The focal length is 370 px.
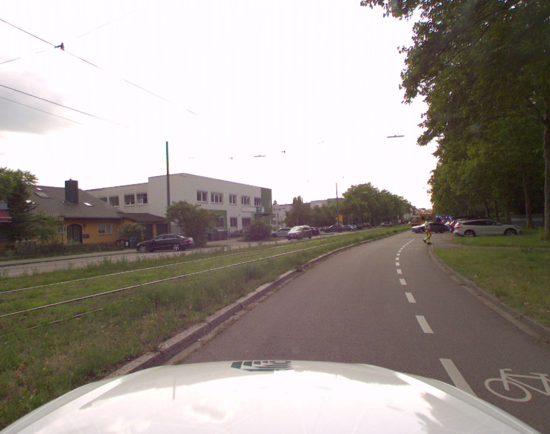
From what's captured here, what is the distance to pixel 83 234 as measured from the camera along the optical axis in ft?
125

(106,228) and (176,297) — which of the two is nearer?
(176,297)

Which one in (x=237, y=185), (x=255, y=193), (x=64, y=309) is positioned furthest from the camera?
(x=255, y=193)

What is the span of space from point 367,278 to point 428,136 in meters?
10.4

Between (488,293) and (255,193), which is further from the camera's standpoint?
(255,193)

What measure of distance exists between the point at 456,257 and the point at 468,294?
609cm

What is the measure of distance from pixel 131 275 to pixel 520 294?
1089 centimetres

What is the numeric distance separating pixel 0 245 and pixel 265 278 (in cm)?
3187

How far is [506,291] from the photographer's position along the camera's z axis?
7.24 m

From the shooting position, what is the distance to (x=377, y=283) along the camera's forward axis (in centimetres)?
921

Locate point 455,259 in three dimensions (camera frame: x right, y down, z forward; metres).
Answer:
(5.97, 1.42, 12.67)

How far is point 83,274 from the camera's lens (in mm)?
12640

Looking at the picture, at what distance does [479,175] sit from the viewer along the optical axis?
32971mm

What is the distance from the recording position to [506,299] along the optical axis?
6.72 metres

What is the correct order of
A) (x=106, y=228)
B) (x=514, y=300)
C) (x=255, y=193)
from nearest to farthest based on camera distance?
(x=514, y=300)
(x=106, y=228)
(x=255, y=193)

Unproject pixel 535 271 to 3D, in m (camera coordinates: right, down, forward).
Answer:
(6.37, 1.32, 9.42)

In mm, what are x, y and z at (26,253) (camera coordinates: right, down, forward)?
(-17634, 2573, 25101)

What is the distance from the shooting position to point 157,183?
2027 inches

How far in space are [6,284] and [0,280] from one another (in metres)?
0.72

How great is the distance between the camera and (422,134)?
706 inches

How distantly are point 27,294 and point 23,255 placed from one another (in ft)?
63.8

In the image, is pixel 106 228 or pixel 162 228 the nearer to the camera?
pixel 106 228

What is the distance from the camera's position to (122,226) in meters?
36.4
